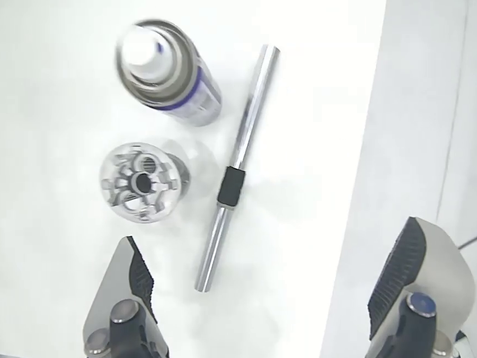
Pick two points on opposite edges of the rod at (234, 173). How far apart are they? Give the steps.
True size: about 23.2 cm
Opposite edges: (200, 292), (272, 46)
Apparent size = sqrt((272 - 200)^2 + (292 - 46)^2) = 256 px
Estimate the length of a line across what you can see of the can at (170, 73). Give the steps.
True size: about 4.2 cm
Opposite edges: (133, 96), (200, 56)
Apparent size = sqrt((200 - 133)^2 + (96 - 56)^2) = 78 px
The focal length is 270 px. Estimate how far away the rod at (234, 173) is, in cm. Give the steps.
Distance from the camera = focal length * true size / apparent size = 270 * 23.2 / 256 = 24.5 cm
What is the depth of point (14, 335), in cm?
27.4
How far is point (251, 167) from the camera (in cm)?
24.5
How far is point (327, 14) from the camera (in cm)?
21.7
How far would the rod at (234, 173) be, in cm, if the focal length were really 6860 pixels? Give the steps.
Distance from the camera = focal length * true size / apparent size = 6860 * 23.2 / 256 = 621.7 cm
